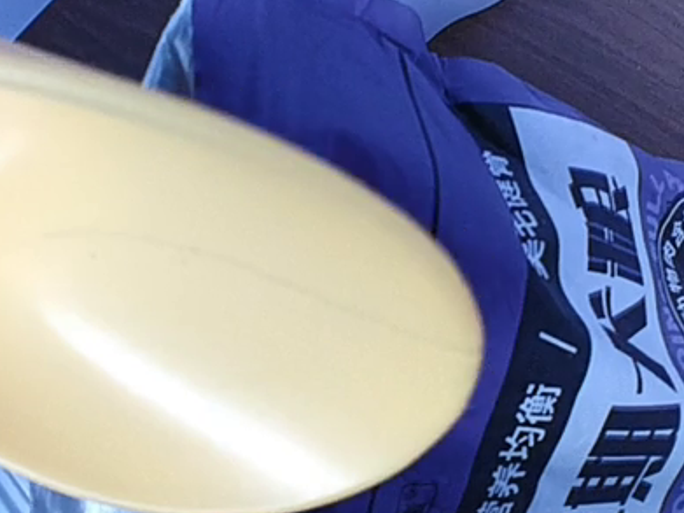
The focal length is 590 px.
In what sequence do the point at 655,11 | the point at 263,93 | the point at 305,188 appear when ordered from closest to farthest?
the point at 305,188, the point at 263,93, the point at 655,11

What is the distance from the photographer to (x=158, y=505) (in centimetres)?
6.6

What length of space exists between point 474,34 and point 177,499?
40.1cm

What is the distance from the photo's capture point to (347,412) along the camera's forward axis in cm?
6.1

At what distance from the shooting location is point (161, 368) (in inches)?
2.59

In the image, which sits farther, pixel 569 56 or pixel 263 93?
pixel 569 56

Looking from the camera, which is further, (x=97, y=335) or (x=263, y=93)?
(x=263, y=93)

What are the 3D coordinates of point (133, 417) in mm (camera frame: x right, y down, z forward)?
(-25, 20, 67)

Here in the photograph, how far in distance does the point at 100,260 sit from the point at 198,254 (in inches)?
0.51

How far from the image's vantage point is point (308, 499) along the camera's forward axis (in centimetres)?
6.5

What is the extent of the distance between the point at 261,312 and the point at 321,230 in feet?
0.04

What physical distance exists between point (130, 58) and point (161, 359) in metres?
0.45

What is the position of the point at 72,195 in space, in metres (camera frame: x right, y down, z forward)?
(-0.030, -0.007, 0.062)

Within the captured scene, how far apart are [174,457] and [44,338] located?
0.02 m

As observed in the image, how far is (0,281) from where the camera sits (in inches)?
2.67

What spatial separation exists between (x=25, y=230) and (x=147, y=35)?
446 millimetres

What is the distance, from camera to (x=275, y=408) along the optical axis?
6.3 cm

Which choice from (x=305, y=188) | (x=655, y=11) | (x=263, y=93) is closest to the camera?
(x=305, y=188)

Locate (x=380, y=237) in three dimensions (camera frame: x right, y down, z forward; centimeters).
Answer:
(0.4, -0.2, 5.9)

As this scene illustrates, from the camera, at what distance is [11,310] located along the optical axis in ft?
0.22

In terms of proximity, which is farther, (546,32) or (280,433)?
(546,32)

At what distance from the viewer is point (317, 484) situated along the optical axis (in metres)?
0.06

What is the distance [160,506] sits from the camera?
0.07 metres
